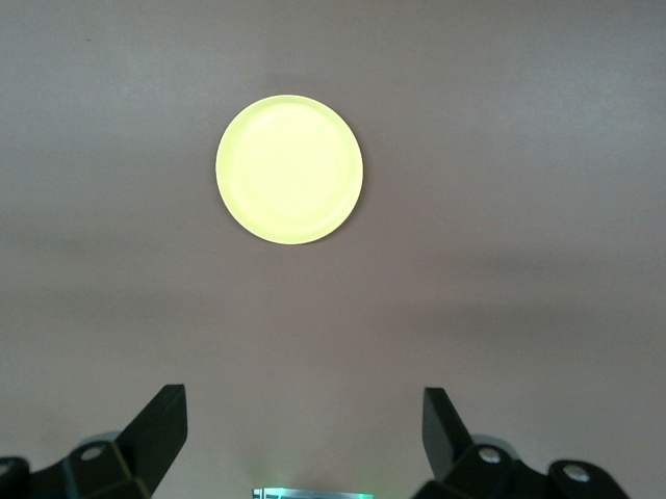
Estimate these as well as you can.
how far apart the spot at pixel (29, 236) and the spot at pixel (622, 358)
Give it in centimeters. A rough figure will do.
84 cm.

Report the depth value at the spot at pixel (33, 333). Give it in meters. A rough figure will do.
0.58 m.

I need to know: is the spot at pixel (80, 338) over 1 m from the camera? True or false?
False.

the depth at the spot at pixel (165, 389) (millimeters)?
142 mm.

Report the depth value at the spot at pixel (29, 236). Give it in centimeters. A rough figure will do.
55 cm.

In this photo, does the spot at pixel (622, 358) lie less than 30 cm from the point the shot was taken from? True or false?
False.

